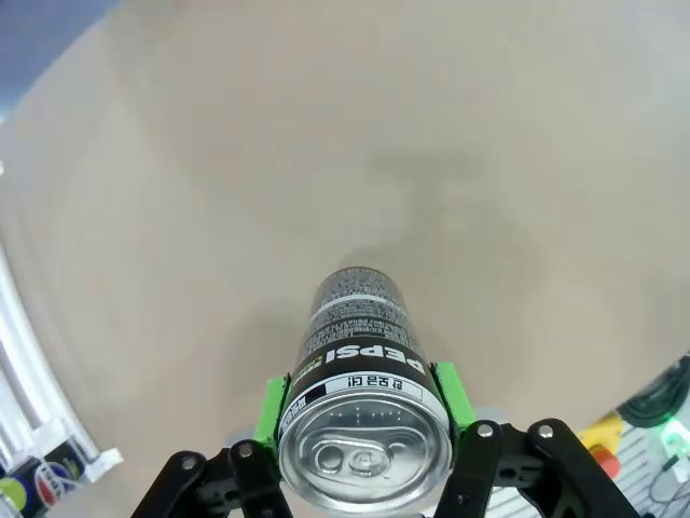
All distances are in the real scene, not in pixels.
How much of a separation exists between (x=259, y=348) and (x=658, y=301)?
0.36m

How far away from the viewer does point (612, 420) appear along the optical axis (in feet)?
1.25

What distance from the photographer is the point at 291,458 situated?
107 millimetres

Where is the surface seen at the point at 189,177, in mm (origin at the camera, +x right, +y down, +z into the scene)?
(-129, -72, 300)

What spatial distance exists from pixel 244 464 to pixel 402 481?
0.05 meters

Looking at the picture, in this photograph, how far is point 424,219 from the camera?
28.8 centimetres

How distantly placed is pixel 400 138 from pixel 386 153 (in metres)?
0.02

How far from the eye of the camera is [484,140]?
0.908 feet

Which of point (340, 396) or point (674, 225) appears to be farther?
point (674, 225)

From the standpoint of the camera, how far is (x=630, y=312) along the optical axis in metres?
0.28

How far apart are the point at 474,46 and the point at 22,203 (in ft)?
1.55

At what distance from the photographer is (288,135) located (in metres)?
0.29

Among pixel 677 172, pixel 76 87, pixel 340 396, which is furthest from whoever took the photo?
pixel 76 87

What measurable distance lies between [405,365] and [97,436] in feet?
1.32

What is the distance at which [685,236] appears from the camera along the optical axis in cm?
26.5

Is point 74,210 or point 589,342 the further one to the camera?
point 74,210

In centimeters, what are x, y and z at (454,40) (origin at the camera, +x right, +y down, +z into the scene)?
(8.7, -18.0, 26.9)

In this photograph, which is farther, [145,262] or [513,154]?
[145,262]

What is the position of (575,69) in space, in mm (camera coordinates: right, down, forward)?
(193, -165, 261)

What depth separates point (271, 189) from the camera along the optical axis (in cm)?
29.5

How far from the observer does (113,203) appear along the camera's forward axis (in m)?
0.31

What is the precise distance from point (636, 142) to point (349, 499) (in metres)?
0.34

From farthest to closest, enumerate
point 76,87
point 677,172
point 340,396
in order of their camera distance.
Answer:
point 76,87, point 677,172, point 340,396
